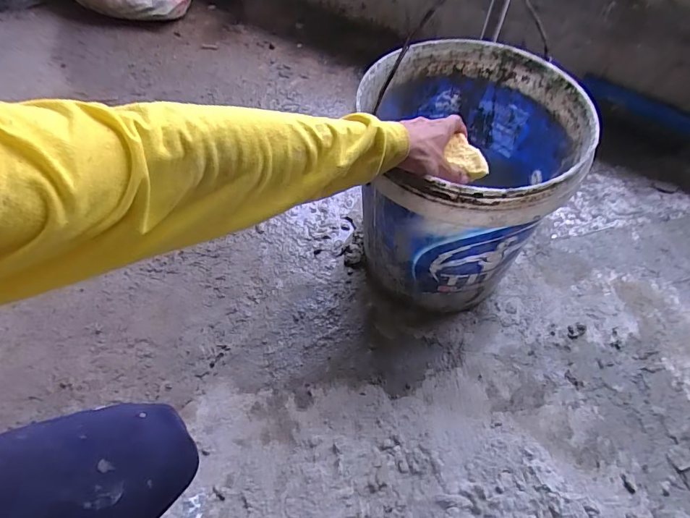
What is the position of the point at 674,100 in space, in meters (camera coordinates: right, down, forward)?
(0.734, -0.352, 0.982)

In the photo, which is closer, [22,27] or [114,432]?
[114,432]

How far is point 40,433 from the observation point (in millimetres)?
412

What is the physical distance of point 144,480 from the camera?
406mm

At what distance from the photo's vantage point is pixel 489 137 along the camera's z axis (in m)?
0.746

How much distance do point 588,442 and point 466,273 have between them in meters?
0.303

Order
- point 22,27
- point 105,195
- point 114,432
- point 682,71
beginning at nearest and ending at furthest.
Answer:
point 105,195 → point 114,432 → point 682,71 → point 22,27

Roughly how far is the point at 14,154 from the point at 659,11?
44.73 inches

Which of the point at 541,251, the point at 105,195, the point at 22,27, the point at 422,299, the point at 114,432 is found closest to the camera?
the point at 105,195

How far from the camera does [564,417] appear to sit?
2.144ft

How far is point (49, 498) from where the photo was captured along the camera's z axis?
36.8 cm

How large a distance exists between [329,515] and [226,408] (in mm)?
215

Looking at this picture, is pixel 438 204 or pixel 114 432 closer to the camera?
pixel 114 432

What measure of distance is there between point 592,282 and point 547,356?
0.597 feet

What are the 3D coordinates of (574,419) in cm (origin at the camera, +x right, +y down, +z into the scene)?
(34.0, 23.7, 65.3)

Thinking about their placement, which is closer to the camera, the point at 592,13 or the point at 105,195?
the point at 105,195

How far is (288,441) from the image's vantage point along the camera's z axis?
0.619 metres

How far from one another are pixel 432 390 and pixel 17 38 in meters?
1.240

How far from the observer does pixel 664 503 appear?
0.598m

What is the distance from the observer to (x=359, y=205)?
2.874 ft

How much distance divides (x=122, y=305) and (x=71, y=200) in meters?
0.554

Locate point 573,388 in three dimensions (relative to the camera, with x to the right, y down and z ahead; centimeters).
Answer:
(35.2, 20.0, 67.9)

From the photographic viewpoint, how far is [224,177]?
1.057 feet
